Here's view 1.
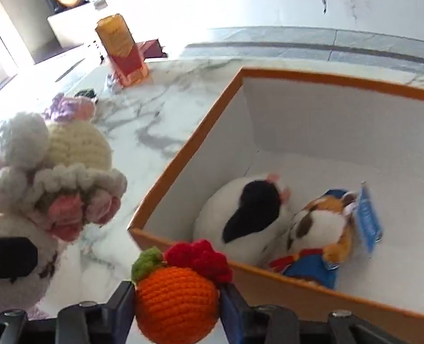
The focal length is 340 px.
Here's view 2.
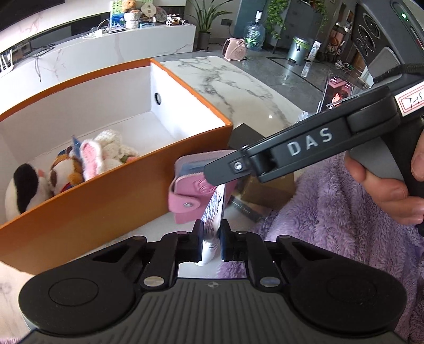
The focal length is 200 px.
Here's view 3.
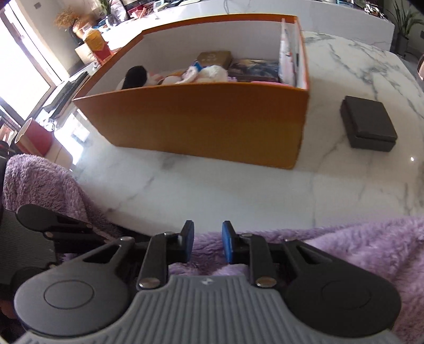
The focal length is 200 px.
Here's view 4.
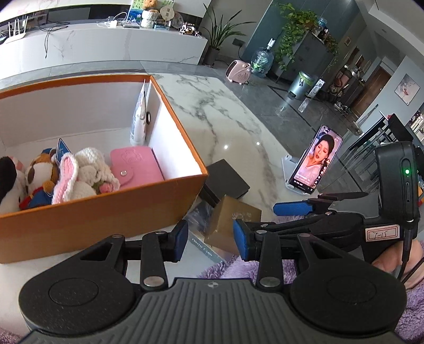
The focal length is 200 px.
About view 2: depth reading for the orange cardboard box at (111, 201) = 156 mm.
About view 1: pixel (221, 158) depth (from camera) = 344 mm.
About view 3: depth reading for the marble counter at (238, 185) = 227 mm.
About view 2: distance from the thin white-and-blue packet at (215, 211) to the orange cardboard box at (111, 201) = 95 mm.
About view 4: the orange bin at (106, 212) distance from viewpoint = 157 mm.
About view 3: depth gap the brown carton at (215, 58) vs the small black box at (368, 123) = 109 mm.
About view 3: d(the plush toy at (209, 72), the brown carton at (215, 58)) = 103 mm.
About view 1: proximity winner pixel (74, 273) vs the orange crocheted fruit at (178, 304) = The orange crocheted fruit at (178, 304).
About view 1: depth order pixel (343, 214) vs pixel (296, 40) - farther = Pixel (296, 40).
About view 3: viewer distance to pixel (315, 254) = 71 mm.
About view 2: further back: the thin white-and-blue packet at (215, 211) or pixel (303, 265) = The thin white-and-blue packet at (215, 211).
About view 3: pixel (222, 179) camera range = 235 mm.
